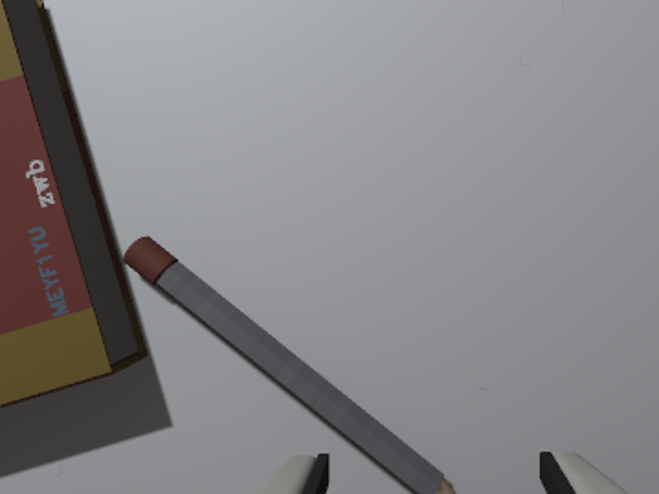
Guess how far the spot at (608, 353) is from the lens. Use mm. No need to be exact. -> 184 mm or so.
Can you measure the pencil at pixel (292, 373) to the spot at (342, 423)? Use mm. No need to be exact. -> Close to 21 mm.
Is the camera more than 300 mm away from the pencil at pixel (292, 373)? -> No
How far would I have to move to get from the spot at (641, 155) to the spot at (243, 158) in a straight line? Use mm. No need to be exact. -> 123 mm
